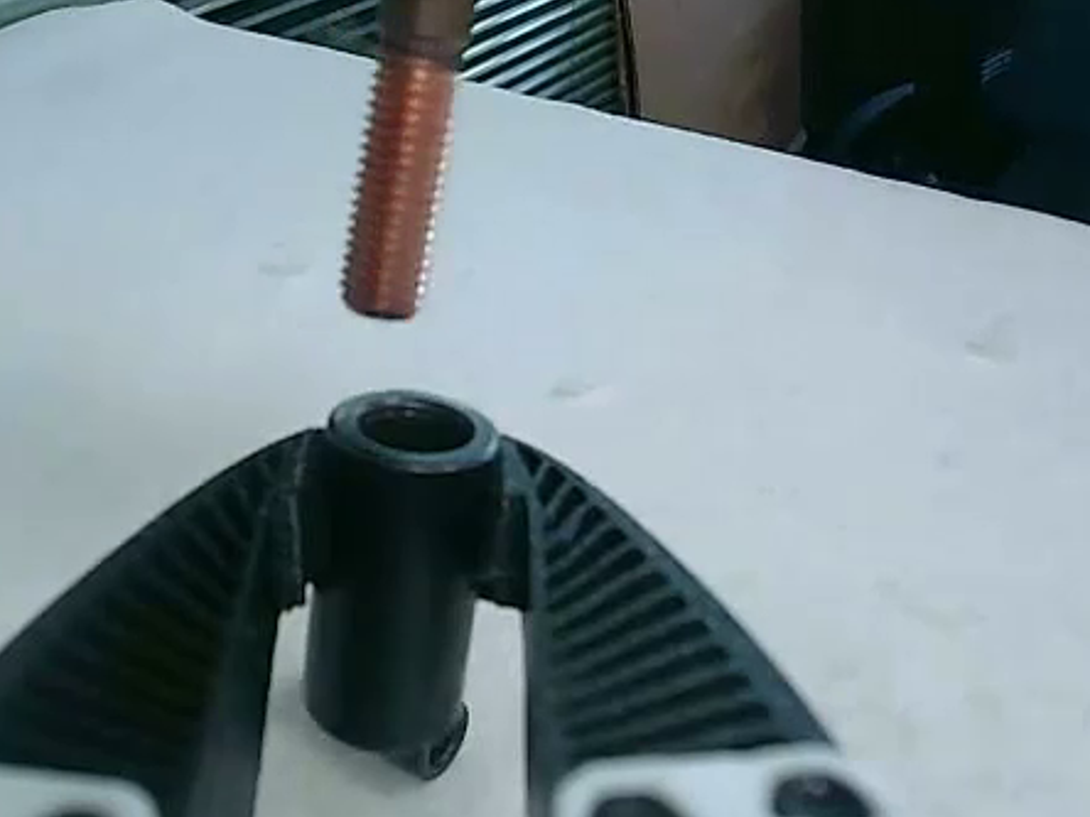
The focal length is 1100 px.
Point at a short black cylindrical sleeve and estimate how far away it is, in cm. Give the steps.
Position in the image: (396, 644)
Edge pixels: (358, 748), (421, 393)
Apparent span = sqrt((421 - 358)**2 + (748 - 393)**2) = 361 px
Actual span ~ 4.5 cm
Depth = focal length * actual span / apparent span = 1100 * 4.5 / 361 = 13.7 cm
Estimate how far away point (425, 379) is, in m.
0.36
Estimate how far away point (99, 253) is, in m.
0.45
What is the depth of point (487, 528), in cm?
13.1
